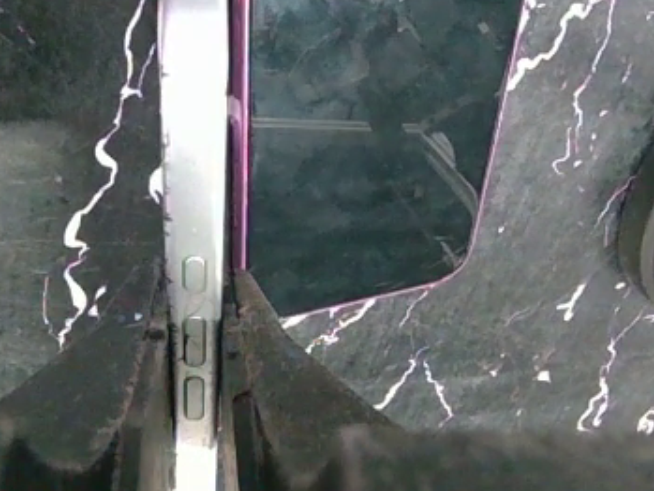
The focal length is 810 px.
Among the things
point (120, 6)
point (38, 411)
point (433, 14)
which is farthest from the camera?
point (433, 14)

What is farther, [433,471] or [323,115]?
[323,115]

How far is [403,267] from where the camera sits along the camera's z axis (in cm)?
23.6

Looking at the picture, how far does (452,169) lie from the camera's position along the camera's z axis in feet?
0.720

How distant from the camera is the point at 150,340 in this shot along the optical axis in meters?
0.102

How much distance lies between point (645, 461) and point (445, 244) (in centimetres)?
20.2

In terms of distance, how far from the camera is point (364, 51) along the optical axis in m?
0.187

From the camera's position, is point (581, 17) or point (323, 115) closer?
point (323, 115)

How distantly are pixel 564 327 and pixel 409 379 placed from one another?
2.39 inches

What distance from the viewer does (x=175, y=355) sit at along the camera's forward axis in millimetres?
111

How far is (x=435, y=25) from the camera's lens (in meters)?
0.190

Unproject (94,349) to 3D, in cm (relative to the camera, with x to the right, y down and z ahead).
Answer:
(-2.8, 1.3, 9.7)

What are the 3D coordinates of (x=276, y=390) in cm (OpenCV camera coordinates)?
(-0.6, 1.5, 8.7)

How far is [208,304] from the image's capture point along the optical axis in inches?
4.34

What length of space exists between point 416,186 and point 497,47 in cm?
4.1

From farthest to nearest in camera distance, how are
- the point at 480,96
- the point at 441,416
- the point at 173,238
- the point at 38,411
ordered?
the point at 441,416
the point at 480,96
the point at 173,238
the point at 38,411

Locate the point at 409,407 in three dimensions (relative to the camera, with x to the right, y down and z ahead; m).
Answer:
(0.027, 0.055, 0.291)

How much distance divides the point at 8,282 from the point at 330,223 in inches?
3.28

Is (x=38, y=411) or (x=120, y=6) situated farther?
(x=120, y=6)

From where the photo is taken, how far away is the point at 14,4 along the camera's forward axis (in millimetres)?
153

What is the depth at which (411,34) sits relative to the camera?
189 mm

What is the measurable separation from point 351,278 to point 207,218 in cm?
13.0

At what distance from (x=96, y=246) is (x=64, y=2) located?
6.3cm
